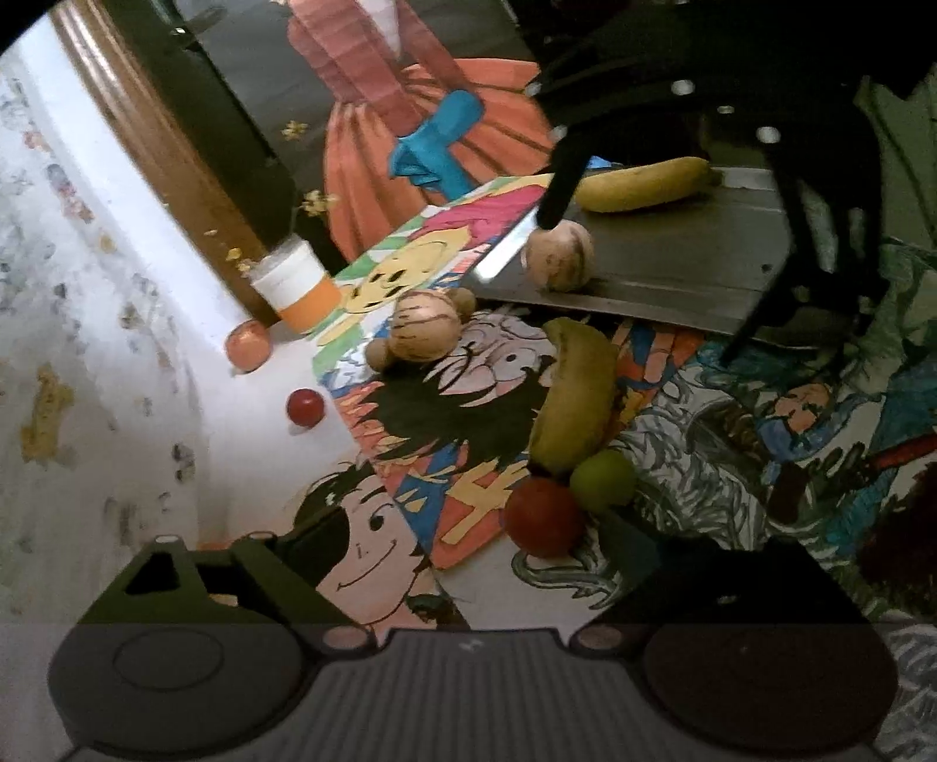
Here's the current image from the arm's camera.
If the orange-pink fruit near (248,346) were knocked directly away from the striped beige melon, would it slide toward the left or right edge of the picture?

left

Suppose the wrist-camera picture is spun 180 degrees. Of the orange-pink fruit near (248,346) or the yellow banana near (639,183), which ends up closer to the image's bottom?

the yellow banana

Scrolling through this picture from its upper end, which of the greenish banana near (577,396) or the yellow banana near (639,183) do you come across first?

the yellow banana

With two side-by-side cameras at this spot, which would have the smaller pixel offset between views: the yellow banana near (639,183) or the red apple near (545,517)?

the yellow banana

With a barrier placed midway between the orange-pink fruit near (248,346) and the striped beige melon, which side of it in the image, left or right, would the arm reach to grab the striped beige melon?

right

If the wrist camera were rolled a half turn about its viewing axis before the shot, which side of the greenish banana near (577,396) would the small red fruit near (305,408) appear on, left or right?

right

